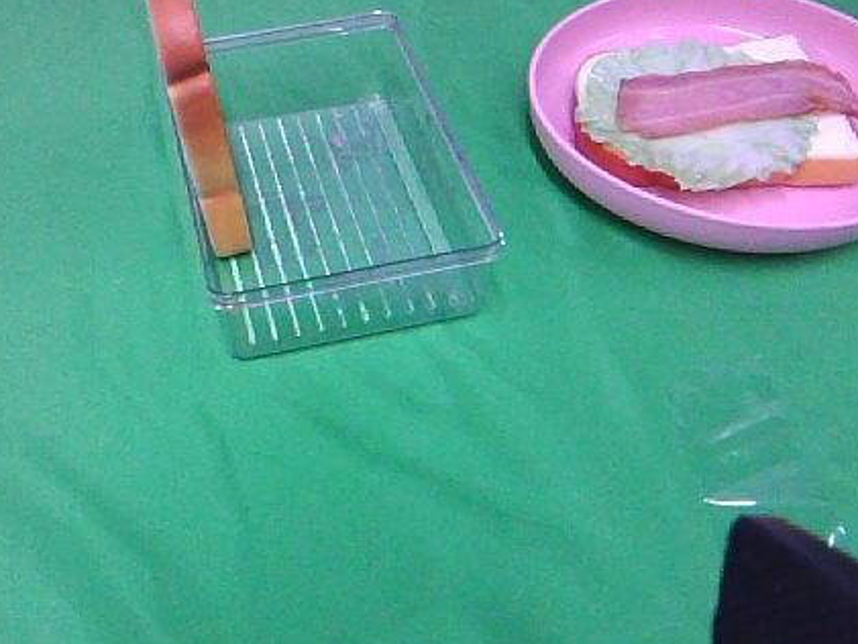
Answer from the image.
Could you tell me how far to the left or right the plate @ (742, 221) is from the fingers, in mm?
That's 204 mm right.

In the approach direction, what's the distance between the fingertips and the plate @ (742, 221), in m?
0.350 m ahead.

